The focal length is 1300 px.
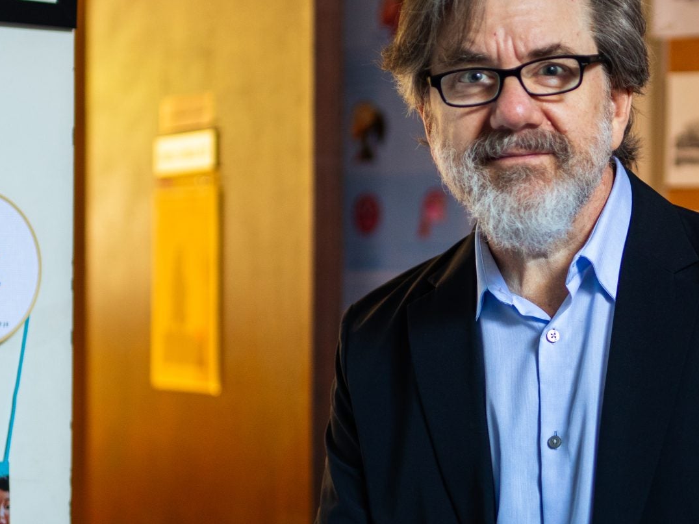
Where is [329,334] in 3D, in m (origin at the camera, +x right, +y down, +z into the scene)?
(-0.04, 0.14, 2.56)

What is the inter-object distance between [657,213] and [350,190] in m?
1.75

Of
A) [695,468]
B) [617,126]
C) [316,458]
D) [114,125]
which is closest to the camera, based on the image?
[695,468]

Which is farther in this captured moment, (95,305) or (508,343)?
(95,305)

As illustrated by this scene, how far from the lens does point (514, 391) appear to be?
4.49 feet

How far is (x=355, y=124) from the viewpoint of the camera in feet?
10.1

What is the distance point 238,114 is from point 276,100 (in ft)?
0.50

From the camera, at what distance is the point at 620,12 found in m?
1.45

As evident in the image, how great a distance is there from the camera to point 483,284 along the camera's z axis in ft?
4.69

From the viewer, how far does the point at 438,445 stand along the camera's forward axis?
1.34 meters

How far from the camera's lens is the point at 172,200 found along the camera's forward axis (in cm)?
305

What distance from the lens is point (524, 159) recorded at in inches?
55.2

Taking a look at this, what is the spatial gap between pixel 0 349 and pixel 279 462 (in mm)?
1023

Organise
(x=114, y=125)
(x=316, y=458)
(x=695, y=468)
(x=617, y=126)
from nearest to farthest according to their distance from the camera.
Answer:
(x=695, y=468)
(x=617, y=126)
(x=316, y=458)
(x=114, y=125)

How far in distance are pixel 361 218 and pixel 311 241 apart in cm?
54

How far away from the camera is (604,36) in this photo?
56.4 inches

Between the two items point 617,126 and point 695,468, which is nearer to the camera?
point 695,468

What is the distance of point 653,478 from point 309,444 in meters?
1.35

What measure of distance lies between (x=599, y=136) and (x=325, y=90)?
1.19 m

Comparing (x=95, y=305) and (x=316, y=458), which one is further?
(x=95, y=305)

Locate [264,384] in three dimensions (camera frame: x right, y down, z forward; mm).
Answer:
(-167, 248, 2667)

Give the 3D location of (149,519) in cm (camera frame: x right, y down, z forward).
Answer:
(-45, 59, 306)

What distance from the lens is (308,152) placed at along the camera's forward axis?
2.54m
